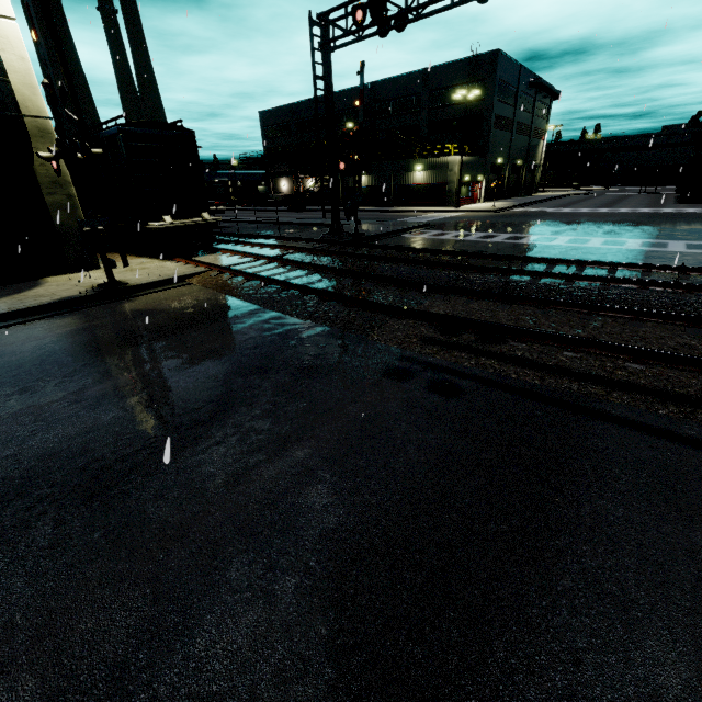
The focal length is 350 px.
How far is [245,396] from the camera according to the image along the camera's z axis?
5230 mm

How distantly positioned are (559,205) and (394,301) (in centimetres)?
3775

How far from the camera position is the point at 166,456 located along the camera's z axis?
179 centimetres

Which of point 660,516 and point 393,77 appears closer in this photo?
point 660,516

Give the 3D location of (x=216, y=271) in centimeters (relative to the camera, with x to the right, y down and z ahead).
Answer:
(-467, -276, 1220)

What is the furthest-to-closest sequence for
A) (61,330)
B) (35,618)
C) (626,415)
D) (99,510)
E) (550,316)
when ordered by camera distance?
(61,330), (550,316), (626,415), (99,510), (35,618)

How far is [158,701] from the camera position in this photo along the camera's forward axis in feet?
6.96

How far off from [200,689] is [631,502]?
3756 mm

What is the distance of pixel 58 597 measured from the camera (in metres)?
2.70

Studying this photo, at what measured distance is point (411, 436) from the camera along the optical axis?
425cm

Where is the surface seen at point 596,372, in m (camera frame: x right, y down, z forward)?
(3.61, 0.32, 5.18)

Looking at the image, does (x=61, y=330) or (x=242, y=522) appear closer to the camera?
(x=242, y=522)

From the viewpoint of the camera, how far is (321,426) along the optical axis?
14.8 feet

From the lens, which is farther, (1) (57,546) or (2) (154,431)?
(2) (154,431)

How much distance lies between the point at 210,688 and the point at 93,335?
7.88 metres

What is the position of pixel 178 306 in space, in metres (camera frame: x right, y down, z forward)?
(-4.71, -1.21, 9.57)

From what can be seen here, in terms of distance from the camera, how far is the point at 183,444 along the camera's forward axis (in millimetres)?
4281

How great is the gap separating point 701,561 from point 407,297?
711 centimetres

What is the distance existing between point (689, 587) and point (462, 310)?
5970 millimetres

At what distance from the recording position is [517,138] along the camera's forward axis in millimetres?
47500

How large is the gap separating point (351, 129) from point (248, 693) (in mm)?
19037

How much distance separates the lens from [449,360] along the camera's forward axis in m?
5.98

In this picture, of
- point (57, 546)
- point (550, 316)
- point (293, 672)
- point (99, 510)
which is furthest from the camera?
point (550, 316)
